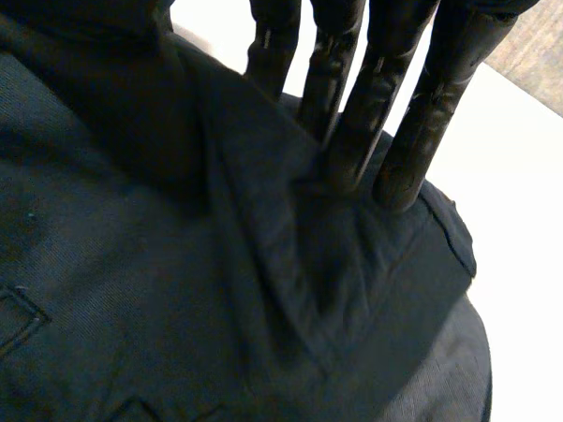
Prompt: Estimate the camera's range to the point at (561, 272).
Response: About 269 millimeters.

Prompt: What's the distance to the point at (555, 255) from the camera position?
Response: About 279 millimeters.

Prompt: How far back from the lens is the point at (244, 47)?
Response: About 352 millimeters.

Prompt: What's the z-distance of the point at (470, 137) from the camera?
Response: About 368 millimeters.

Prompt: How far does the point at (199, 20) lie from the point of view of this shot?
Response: About 358 millimeters.

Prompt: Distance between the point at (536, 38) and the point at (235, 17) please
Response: About 439 millimeters.

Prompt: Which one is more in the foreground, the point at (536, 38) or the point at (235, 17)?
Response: The point at (235, 17).

